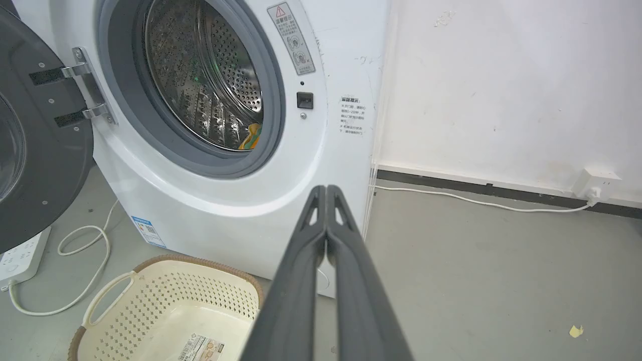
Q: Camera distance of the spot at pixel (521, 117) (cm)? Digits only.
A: 70.0
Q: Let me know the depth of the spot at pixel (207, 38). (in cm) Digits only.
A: 53.8
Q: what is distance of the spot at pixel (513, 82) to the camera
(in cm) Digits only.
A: 66.0
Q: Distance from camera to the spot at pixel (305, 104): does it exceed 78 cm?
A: no
